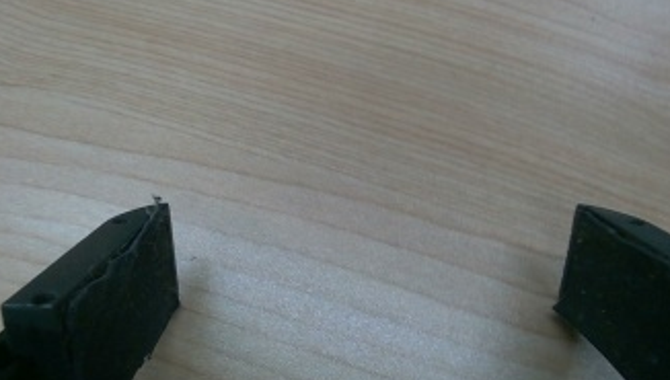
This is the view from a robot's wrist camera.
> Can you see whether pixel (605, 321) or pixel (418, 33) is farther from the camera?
Pixel (418, 33)
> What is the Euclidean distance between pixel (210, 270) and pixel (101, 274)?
Around 0.039 meters
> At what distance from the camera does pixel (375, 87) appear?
Around 0.129 meters
